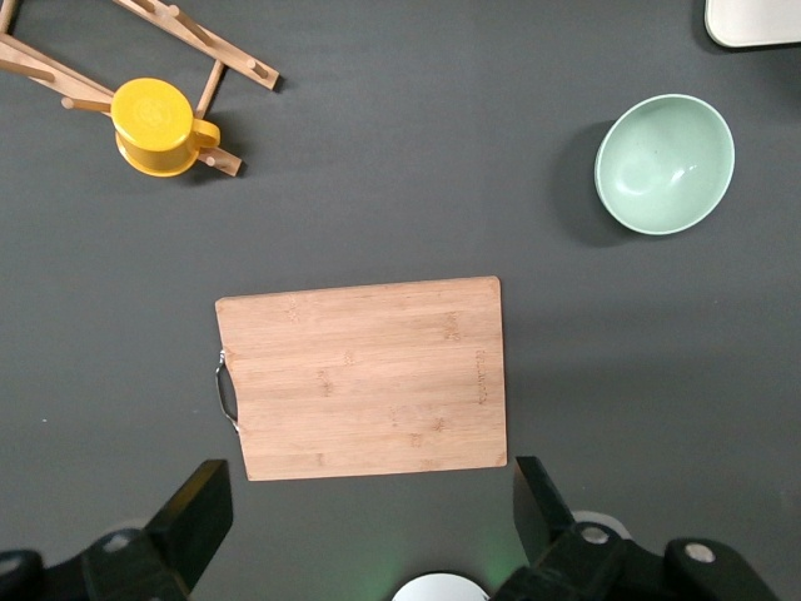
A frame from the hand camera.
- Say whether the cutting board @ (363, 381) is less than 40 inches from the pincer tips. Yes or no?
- yes
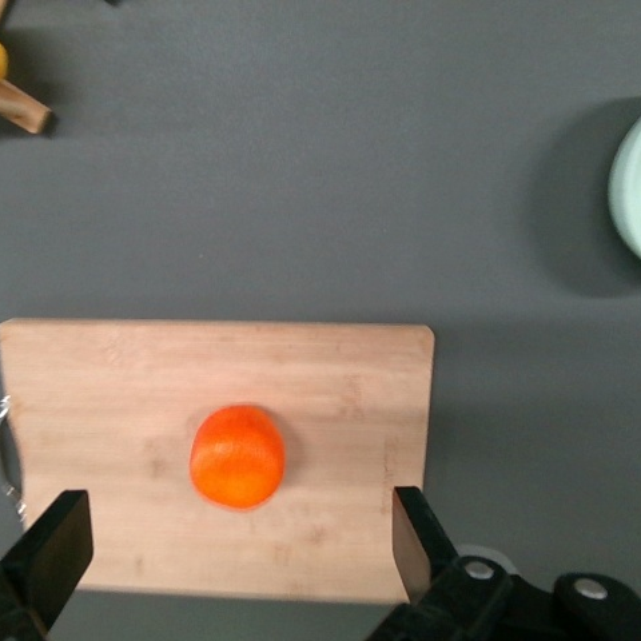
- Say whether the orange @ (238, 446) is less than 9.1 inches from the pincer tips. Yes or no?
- yes
